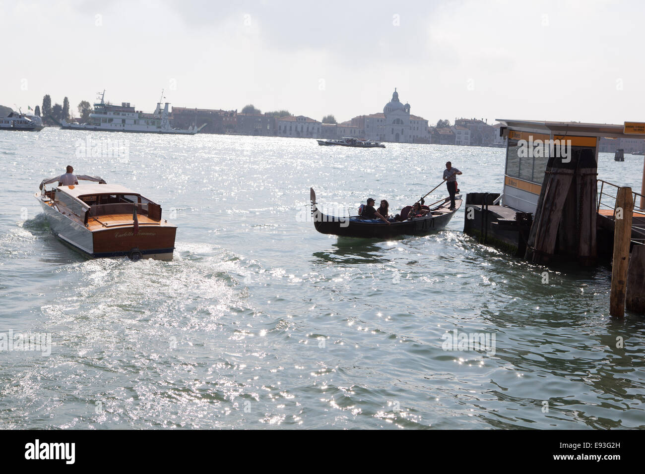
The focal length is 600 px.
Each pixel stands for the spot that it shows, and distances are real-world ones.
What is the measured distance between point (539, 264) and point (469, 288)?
2.66 m

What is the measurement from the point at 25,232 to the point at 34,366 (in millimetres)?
10770

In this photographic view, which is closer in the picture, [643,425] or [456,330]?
[643,425]

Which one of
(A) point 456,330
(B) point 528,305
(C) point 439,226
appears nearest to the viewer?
(A) point 456,330

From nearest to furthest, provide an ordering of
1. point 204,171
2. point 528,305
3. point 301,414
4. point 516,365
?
point 301,414 < point 516,365 < point 528,305 < point 204,171

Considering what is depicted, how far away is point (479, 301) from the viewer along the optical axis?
455 inches

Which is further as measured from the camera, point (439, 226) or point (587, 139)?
point (439, 226)

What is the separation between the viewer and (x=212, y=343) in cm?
832

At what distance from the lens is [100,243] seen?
12555 mm

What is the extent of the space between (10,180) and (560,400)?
107 feet

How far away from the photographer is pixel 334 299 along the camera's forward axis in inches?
447

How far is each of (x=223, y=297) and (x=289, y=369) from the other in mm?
3595

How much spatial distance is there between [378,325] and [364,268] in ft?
15.9

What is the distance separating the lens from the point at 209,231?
63.9ft

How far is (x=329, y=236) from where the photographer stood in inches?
773

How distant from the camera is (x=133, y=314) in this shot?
9352 mm

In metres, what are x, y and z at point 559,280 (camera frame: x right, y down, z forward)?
(5.34, 0.98, 13.47)

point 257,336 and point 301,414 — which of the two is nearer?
point 301,414

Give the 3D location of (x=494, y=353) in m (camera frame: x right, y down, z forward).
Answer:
(2.45, 1.66, 8.52)

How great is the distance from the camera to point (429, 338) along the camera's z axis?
9117 millimetres

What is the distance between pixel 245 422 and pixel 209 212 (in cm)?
1947

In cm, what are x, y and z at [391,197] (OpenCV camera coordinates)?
(419, -242, 3616)
